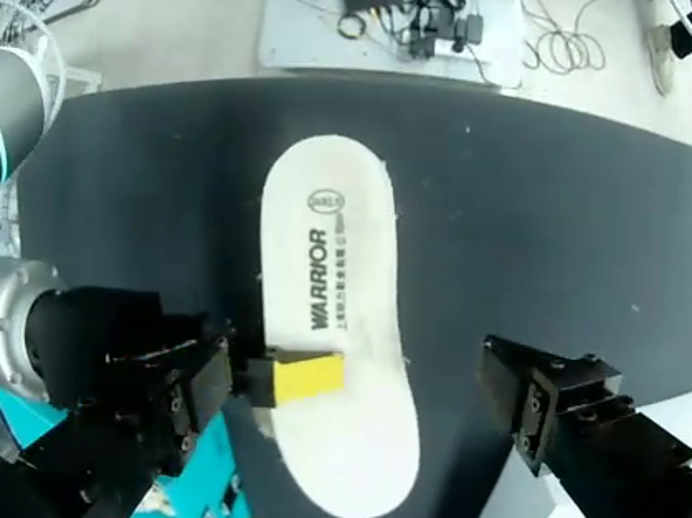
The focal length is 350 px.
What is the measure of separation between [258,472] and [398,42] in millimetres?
1055

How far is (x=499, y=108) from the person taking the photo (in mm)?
287

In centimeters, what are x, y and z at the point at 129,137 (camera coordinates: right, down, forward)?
(-25.9, -13.7, 33.9)

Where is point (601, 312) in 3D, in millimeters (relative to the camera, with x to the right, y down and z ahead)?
(295, 71, 323)

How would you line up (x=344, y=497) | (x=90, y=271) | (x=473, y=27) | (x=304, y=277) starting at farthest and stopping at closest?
(x=473, y=27) > (x=90, y=271) > (x=344, y=497) > (x=304, y=277)

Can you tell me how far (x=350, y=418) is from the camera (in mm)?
187

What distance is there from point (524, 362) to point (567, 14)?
1343mm

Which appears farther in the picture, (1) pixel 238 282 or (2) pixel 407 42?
(2) pixel 407 42

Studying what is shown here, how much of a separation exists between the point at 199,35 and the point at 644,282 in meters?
1.383

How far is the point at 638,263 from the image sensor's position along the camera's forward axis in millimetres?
303

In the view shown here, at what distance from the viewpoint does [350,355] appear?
0.592ft

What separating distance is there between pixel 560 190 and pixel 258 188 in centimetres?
30.5

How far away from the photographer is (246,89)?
31.1 centimetres

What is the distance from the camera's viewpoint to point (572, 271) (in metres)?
0.317

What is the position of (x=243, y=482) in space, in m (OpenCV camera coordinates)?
(-0.163, 0.362, 0.458)

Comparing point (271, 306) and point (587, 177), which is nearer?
point (271, 306)

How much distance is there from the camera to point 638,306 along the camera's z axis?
1.033 ft

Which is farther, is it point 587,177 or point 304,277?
point 587,177

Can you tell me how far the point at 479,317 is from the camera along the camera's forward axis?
1.118ft

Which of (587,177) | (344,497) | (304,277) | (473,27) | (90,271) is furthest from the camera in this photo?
(473,27)

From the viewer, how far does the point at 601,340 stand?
331mm

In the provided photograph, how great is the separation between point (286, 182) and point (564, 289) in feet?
1.033

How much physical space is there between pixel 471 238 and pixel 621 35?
1.283 m
